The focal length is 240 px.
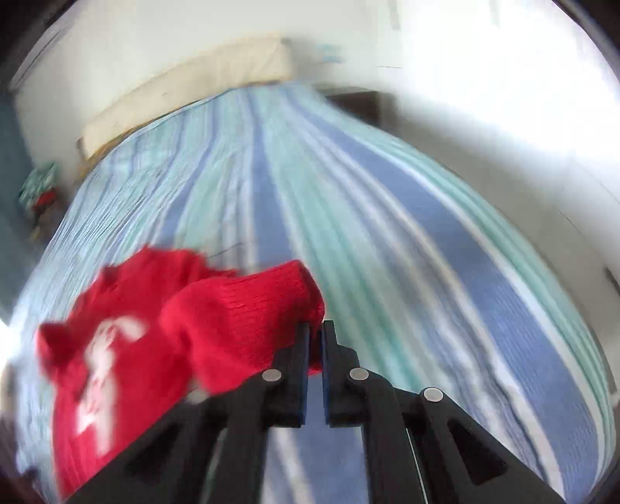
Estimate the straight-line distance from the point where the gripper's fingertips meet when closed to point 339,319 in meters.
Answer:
0.102

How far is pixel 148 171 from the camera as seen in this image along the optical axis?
33.08 inches

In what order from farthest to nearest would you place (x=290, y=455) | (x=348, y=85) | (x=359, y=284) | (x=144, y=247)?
1. (x=348, y=85)
2. (x=144, y=247)
3. (x=359, y=284)
4. (x=290, y=455)

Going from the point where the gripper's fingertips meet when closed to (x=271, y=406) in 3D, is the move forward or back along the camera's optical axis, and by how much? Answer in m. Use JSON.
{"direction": "back", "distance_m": 0.066}

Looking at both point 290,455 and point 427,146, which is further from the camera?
point 427,146

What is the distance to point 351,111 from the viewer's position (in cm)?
123.5

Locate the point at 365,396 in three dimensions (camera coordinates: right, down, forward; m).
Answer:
(0.016, 0.039, 0.064)

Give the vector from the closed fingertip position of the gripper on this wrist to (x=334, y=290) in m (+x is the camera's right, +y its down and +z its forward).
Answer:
(0.020, -0.012, 0.120)

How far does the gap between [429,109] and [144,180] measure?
4.877 feet

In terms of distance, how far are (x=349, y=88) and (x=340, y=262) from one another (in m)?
1.617

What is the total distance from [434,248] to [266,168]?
38.4 cm

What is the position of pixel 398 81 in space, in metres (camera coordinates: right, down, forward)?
(0.549, -1.215, 1.130)

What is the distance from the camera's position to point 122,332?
246 millimetres

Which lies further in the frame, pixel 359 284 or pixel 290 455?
pixel 359 284

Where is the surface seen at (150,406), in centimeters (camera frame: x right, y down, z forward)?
(-17.9, 15.2, 18.0)

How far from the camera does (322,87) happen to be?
4.444 ft

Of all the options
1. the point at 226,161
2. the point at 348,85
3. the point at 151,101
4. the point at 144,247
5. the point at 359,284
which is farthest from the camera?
the point at 348,85

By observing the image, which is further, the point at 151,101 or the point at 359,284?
the point at 151,101

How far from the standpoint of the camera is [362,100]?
1194 mm

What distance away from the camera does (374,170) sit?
36.4cm

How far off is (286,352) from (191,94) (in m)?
1.600

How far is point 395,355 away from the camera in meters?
0.192

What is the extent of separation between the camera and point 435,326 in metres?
0.195

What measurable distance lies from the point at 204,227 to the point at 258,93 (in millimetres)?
1107

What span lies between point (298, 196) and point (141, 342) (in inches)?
12.44

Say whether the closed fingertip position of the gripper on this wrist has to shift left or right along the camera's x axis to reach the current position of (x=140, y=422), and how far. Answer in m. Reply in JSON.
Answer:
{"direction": "left", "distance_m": 0.192}

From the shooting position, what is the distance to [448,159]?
1053 mm
